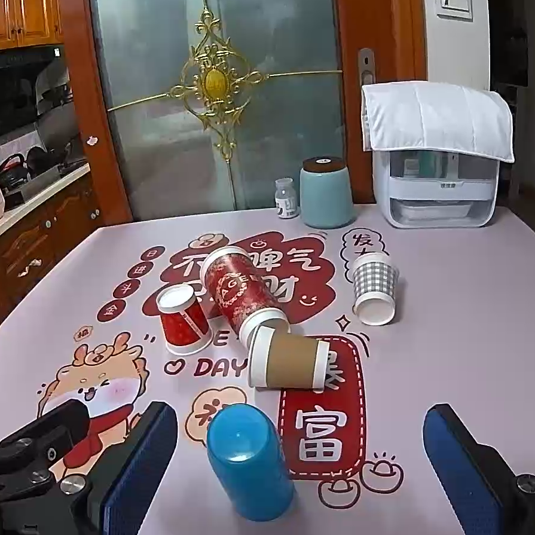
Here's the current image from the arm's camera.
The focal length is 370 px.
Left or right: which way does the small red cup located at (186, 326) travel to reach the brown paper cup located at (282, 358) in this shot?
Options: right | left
right
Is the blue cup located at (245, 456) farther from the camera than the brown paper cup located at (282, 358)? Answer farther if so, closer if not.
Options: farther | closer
closer
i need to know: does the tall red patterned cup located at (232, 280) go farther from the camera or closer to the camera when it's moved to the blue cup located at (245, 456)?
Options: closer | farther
closer
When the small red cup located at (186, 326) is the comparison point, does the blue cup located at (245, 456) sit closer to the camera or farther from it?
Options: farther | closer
closer
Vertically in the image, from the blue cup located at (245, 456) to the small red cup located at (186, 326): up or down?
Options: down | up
up
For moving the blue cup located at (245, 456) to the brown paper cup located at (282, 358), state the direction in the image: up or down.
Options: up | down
up
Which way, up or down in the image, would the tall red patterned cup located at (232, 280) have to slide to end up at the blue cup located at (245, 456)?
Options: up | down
down
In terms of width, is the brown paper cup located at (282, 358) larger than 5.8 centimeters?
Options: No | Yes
Yes
